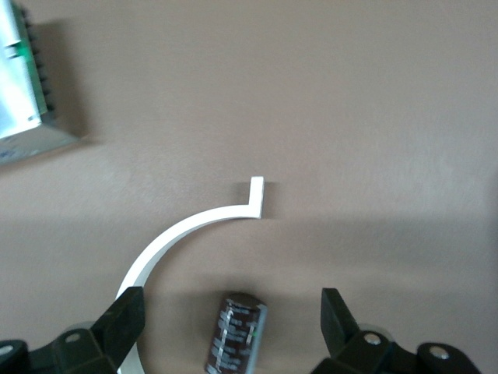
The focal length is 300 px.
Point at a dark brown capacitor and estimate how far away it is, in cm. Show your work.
Location: (235, 331)
Endpoints: (214, 331), (260, 342)
Size in the image = sqrt((260 - 214)^2 + (342 - 331)^2) = 47 px
Real size ≈ 2.8 cm
Depth = focal length * real size / size in the image = 300 * 2.8 / 47 = 17.9 cm
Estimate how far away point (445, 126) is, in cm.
20.6
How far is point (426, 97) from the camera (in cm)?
20.8
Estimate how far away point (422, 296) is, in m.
0.200
